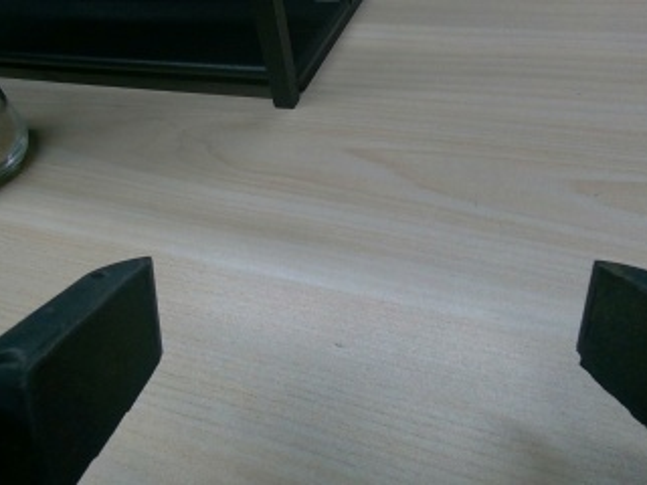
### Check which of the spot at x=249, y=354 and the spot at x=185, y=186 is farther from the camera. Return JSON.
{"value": "spot at x=185, y=186"}

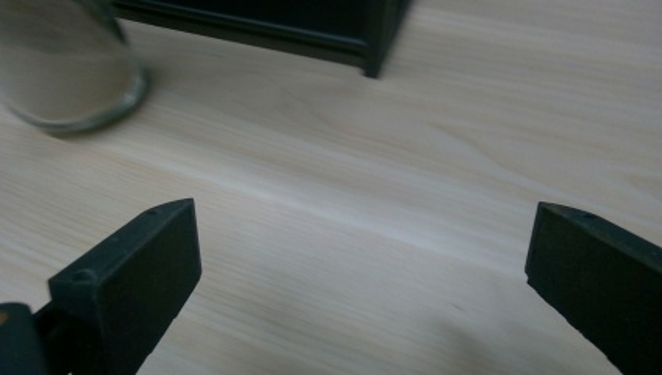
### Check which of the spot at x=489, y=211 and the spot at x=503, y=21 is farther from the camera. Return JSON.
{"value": "spot at x=503, y=21"}

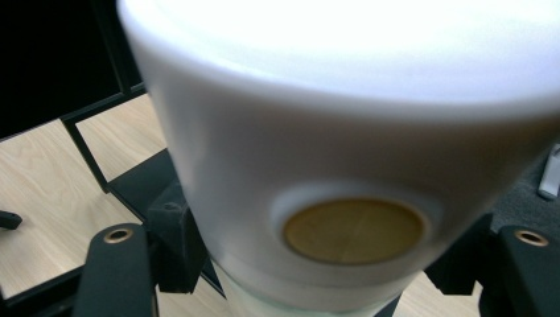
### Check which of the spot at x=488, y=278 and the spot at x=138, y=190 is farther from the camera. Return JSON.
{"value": "spot at x=138, y=190"}

